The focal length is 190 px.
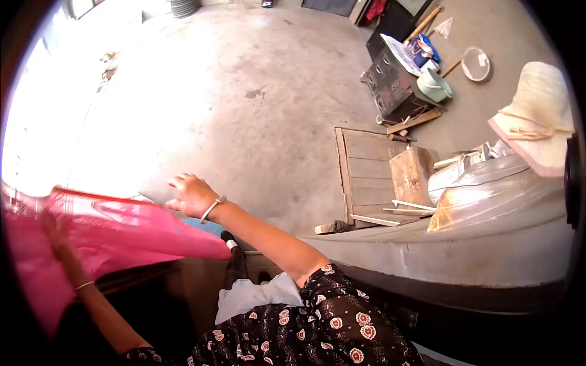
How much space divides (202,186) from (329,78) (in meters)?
1.931

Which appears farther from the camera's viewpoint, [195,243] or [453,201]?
[195,243]

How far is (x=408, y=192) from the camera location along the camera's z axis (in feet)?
4.655

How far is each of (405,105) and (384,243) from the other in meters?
1.535

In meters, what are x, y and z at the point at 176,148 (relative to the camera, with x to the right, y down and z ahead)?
(-0.920, -0.262, 1.275)

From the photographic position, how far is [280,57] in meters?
1.711

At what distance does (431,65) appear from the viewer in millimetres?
1136

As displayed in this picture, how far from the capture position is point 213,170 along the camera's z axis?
132.1 cm

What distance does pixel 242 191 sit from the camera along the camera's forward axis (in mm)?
1293

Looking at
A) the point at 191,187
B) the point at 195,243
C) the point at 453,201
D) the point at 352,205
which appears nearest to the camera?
the point at 191,187

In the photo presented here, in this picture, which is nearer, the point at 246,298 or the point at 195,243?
the point at 246,298

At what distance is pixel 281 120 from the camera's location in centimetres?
149.6

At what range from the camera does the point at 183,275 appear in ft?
3.363

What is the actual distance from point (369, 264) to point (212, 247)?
2.267 feet

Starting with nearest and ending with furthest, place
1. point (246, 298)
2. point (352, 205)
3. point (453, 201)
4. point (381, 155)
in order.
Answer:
point (453, 201) < point (246, 298) < point (352, 205) < point (381, 155)

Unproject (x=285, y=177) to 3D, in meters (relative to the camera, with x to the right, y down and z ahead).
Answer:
(-0.055, -0.032, 1.382)

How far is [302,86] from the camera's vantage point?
5.472 ft

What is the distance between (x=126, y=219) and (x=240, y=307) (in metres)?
0.465

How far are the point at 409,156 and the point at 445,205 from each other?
123.5 cm

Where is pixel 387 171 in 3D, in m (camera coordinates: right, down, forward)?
(0.914, -0.097, 1.658)

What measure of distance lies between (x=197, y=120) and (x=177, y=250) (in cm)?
113.5

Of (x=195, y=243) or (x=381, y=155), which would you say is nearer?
(x=195, y=243)

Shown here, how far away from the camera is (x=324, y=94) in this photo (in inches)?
65.13
